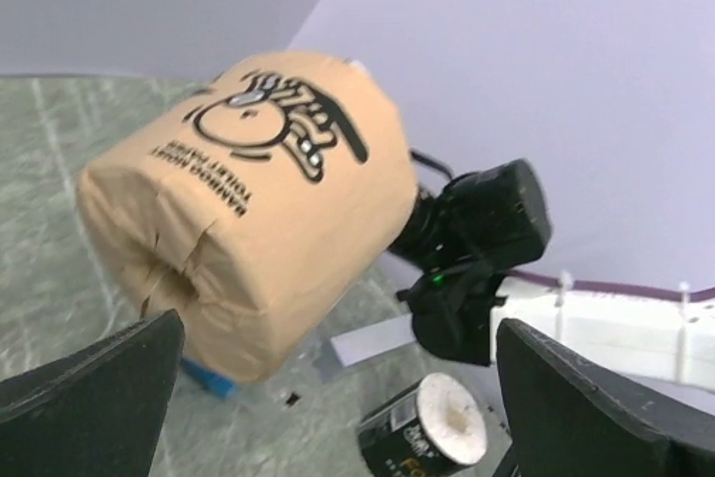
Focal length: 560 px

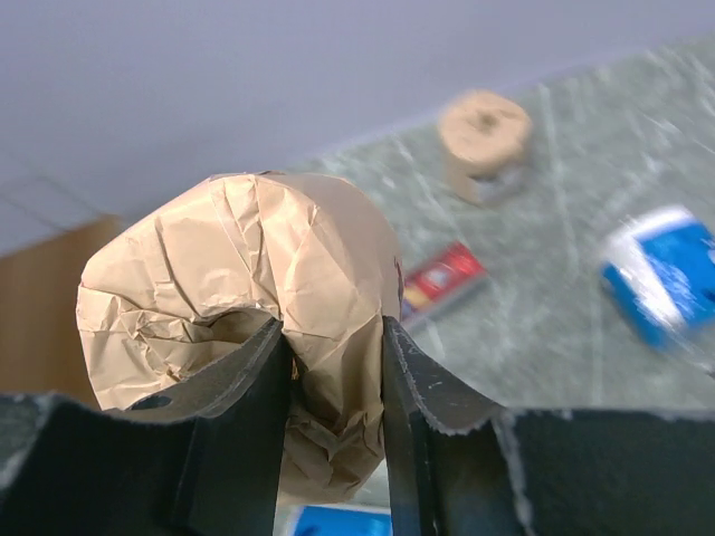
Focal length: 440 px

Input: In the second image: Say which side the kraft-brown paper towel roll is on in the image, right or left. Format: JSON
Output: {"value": "right"}
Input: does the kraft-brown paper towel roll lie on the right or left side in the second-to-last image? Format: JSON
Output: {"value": "left"}
